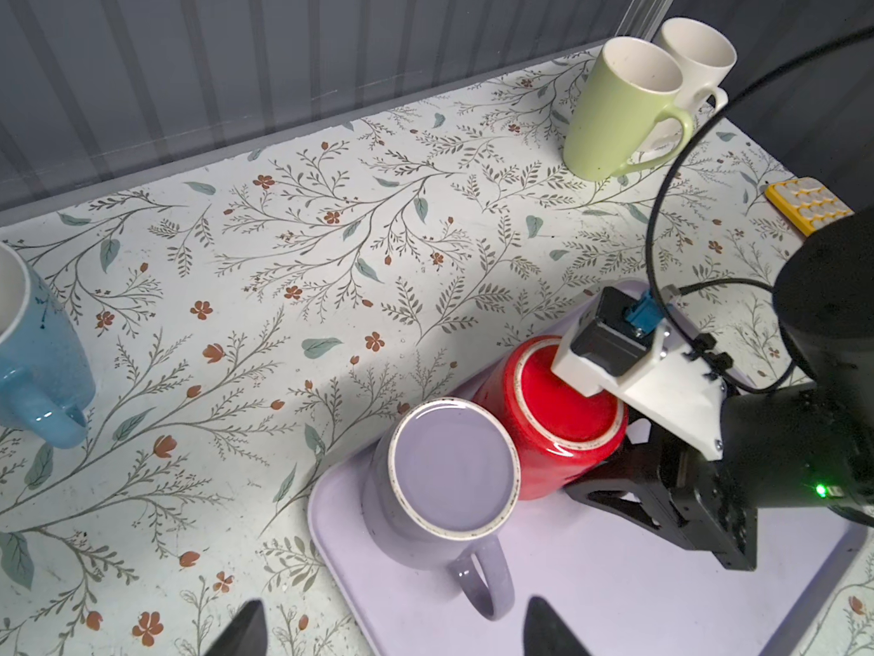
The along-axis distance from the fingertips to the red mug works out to 15.0cm.
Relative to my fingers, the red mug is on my right.
